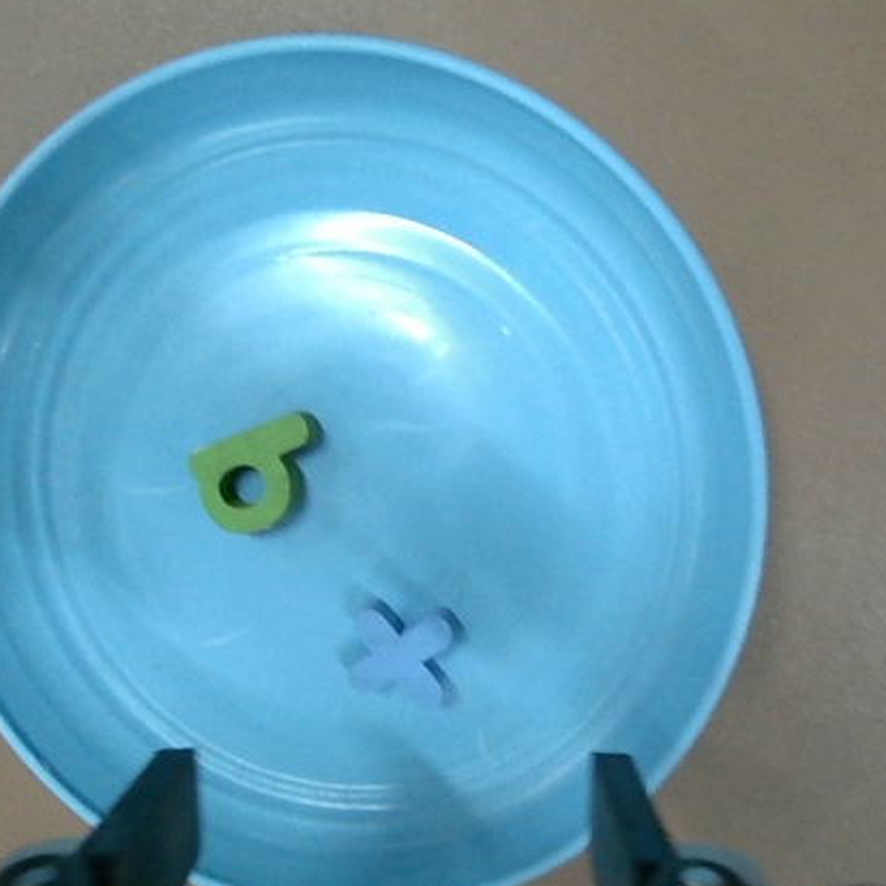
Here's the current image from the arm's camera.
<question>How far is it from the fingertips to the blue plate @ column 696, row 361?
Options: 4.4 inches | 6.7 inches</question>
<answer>4.4 inches</answer>
